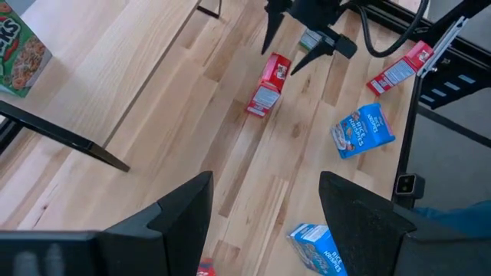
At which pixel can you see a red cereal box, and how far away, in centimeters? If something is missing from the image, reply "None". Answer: (268, 84), 42.0 cm
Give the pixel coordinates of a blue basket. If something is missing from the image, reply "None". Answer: None
